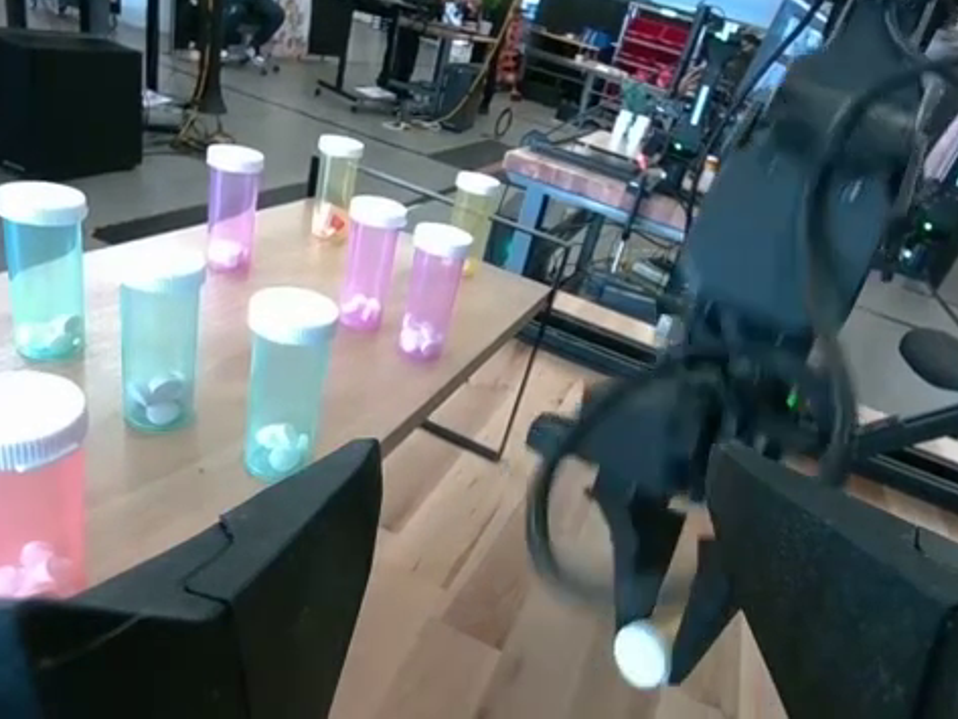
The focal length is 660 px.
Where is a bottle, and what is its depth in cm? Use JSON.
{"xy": [41, 209], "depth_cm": 22.3}
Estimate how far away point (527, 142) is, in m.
1.80
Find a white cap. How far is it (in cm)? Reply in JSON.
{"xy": [11, 416], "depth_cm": 13.1}
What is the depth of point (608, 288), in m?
2.56
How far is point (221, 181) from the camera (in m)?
0.33
